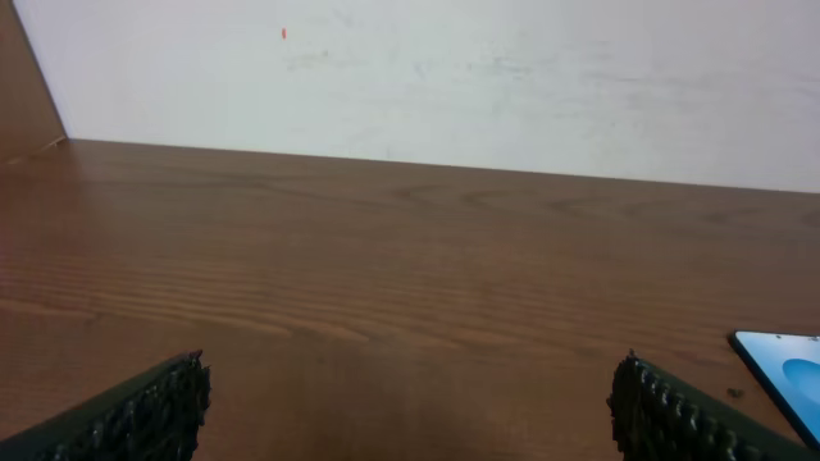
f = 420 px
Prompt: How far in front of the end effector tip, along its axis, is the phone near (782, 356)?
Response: Roughly 6.8 in.

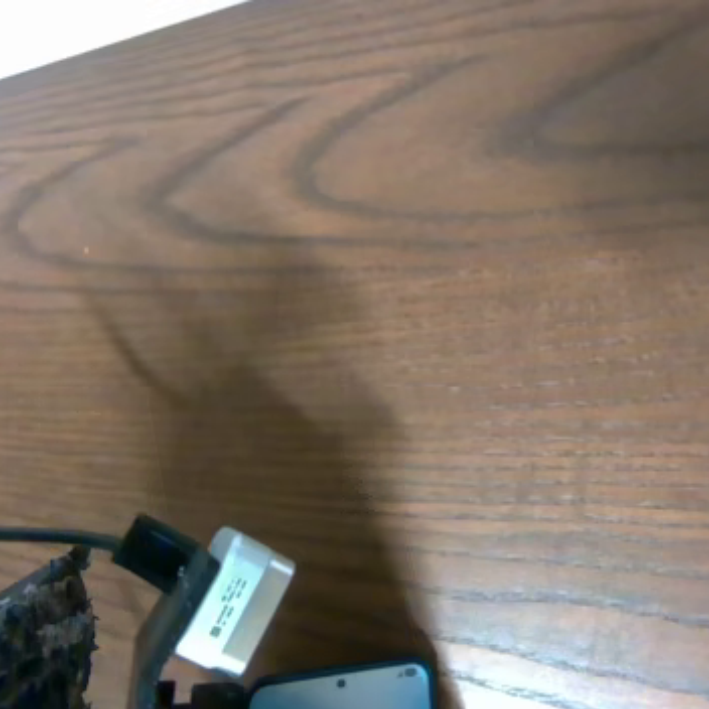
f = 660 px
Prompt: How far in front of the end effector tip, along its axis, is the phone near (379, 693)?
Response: Roughly 4.3 in.

